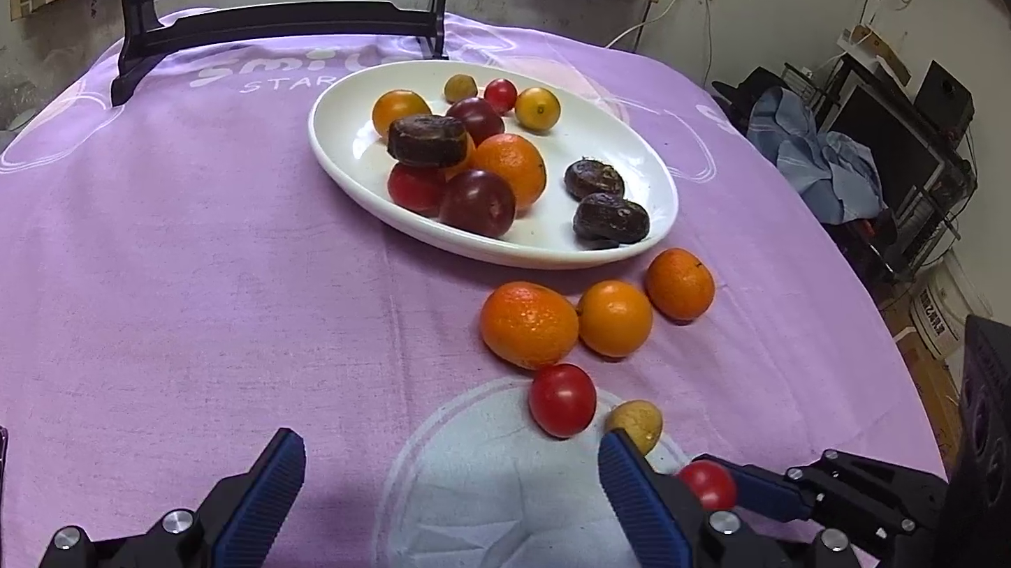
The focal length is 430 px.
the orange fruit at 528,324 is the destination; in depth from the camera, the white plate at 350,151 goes closer
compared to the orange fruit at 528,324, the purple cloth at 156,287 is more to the left in this shot.
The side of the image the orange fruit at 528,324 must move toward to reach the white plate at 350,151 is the left.
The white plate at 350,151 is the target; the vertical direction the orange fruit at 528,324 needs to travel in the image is up.
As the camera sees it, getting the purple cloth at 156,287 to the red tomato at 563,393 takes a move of 198 millimeters to the right, 47 millimeters down and 18 millimeters back.
